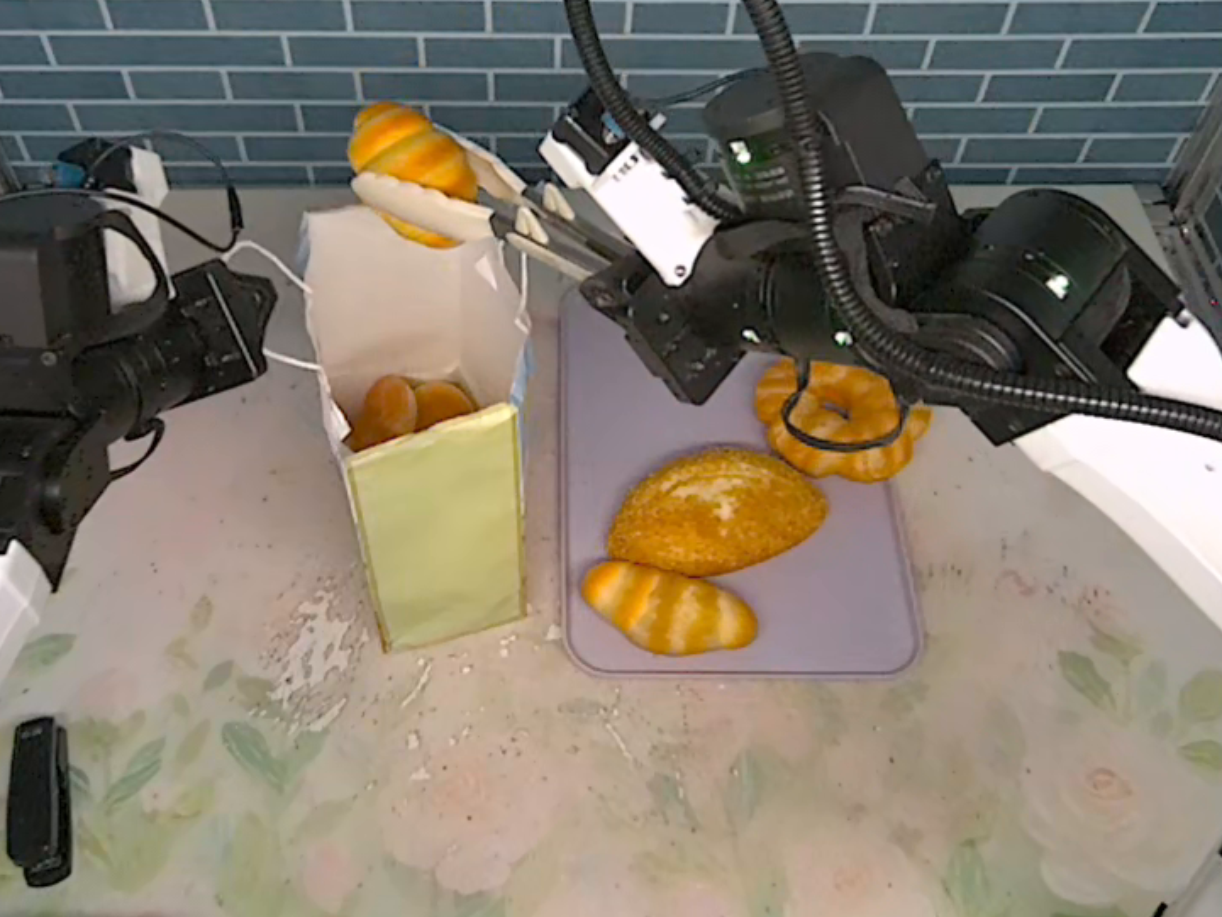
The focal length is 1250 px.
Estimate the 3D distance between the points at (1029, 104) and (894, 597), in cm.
53.0
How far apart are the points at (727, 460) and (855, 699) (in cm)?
19.7
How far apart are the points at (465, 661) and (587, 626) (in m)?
0.095
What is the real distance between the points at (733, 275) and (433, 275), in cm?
42.4
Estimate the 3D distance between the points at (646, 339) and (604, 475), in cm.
47.4
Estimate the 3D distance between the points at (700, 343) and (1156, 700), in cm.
57.2
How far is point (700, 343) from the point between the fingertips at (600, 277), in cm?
10.2
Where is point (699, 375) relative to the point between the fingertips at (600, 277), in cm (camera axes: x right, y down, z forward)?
4.3, 4.8, -8.5
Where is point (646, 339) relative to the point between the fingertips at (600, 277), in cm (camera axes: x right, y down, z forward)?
1.7, 3.1, -10.3
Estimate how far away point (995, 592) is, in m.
0.971
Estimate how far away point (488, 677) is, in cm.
92.4
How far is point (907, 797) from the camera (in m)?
0.872
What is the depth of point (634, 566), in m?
0.945
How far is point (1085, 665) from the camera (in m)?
0.932
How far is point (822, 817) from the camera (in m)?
0.860
